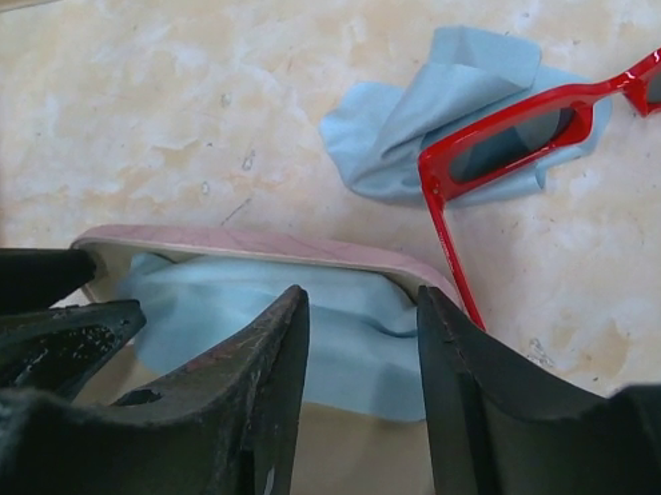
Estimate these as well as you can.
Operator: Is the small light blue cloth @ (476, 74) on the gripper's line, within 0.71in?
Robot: No.
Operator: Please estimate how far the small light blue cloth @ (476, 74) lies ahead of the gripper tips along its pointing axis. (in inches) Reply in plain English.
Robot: The fingertips would come level with the small light blue cloth @ (476, 74) after a forward move of 4in.
